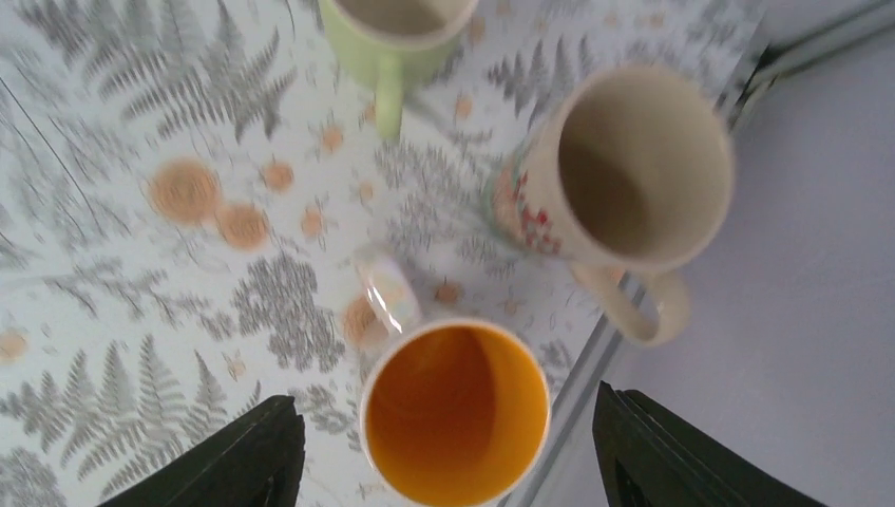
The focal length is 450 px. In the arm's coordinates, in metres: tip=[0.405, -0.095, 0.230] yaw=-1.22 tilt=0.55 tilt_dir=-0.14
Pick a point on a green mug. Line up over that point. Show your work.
Green mug: pixel (389, 53)
Going straight down, the gripper lands at: (396, 345)
Gap right in the image ≈ 0.001 m
Gap up in the image ≈ 0.138 m
Image right, in the arm's axes = (cos(yaw), sin(yaw)) = (cos(-1.22), sin(-1.22)) = (0.344, -0.939)
Image up, in the arm's axes = (-sin(yaw), cos(yaw)) = (0.939, 0.344)
Move = gap right * image right + gap up * image up = 0.001 * (0.344, -0.939) + 0.138 * (0.939, 0.344) = (0.130, 0.047) m
New position = tip + move = (0.405, -0.095) + (0.130, 0.047) = (0.535, -0.048) m
Distance to move = sqrt(0.130^2 + 0.047^2) = 0.138 m
Lined up to begin with (within 0.02 m)? 0.138 >= 0.02, so no
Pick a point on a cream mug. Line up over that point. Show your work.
Cream mug: pixel (607, 195)
Going straight down, the gripper lands at: (396, 345)
Gap right in the image ≈ 0.134 m
Gap up in the image ≈ 0.076 m
Image right, in the arm's axes = (cos(yaw), sin(yaw)) = (cos(-1.22), sin(-1.22)) = (0.344, -0.939)
Image up, in the arm's axes = (-sin(yaw), cos(yaw)) = (0.939, 0.344)
Move = gap right * image right + gap up * image up = 0.134 * (0.344, -0.939) + 0.076 * (0.939, 0.344) = (0.117, -0.100) m
New position = tip + move = (0.405, -0.095) + (0.117, -0.100) = (0.522, -0.195) m
Distance to move = sqrt(0.117^2 + (-0.100)^2) = 0.154 m
Lined up to begin with (within 0.02 m)? 0.154 >= 0.02, so no
